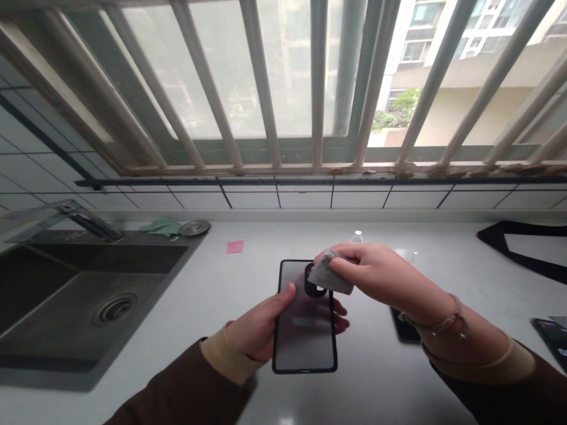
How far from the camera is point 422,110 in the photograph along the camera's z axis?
338 mm

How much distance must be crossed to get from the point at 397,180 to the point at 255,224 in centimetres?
43.0

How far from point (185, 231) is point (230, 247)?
17.1 centimetres

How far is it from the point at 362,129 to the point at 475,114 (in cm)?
20.3

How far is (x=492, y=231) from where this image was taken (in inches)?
17.89

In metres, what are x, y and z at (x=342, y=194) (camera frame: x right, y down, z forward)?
(0.164, -0.065, 0.508)

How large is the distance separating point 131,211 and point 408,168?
81.1 cm

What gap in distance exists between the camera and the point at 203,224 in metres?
0.609

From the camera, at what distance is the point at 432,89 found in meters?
0.310

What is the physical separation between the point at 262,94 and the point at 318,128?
0.428 feet

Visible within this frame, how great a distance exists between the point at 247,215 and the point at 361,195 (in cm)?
34.7

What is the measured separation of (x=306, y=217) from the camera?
0.566 meters

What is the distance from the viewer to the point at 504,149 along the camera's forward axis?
36.8 cm

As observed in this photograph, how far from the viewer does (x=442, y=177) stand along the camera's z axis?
421 millimetres

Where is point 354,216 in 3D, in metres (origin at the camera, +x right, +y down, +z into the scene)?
(0.210, 0.017, 0.538)

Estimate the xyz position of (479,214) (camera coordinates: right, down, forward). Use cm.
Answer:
(54.8, 0.7, 47.6)

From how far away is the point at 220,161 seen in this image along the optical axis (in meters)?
0.496

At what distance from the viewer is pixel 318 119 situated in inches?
14.85
